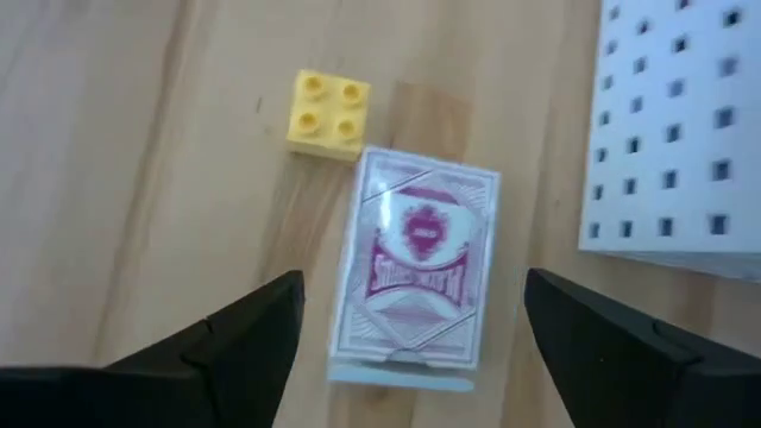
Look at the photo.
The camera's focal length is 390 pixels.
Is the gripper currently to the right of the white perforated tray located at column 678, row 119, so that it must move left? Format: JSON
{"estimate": false}

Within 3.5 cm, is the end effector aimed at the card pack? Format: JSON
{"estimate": true}

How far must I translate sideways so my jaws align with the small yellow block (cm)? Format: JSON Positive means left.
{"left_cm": 3.4}

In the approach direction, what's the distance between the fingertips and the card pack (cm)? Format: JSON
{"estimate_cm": 5.3}

